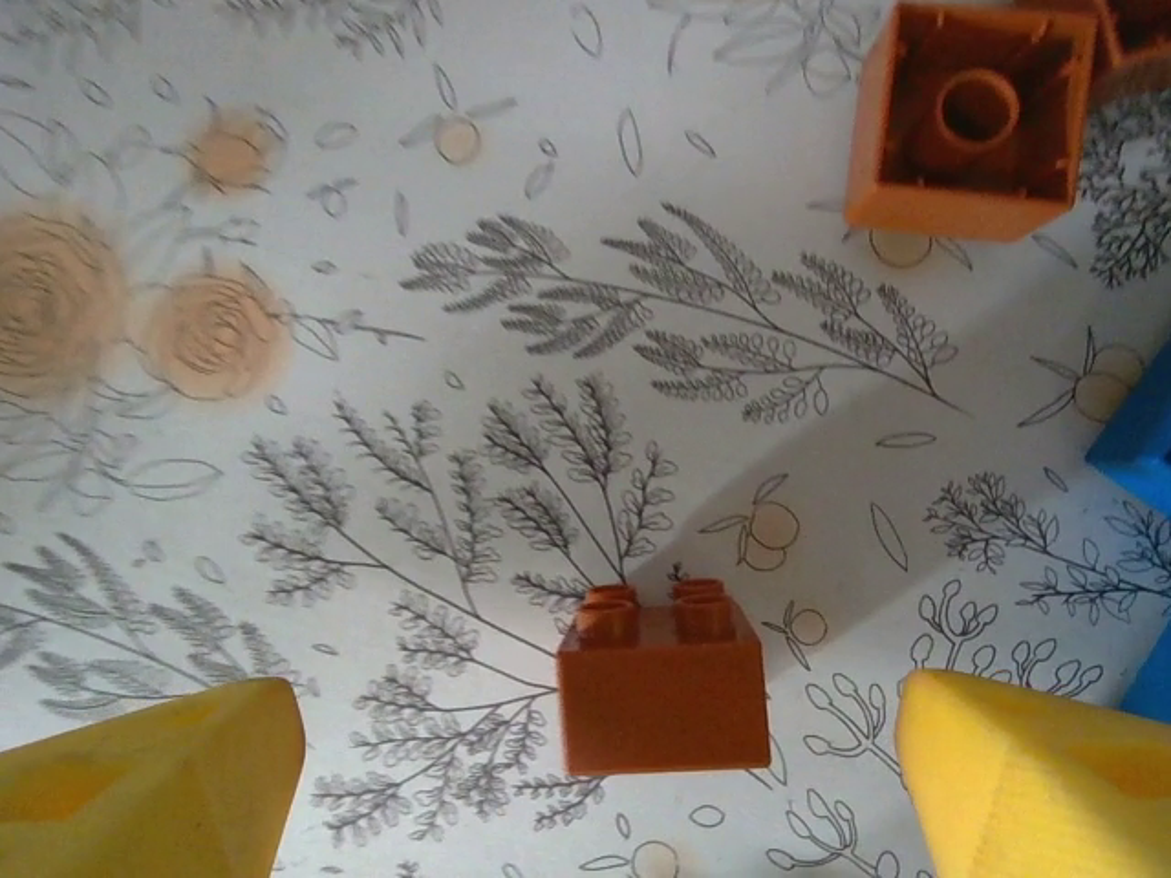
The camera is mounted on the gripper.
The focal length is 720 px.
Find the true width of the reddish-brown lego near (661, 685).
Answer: 3.1 cm
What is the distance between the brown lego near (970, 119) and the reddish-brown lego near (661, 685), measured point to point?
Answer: 10.7 cm
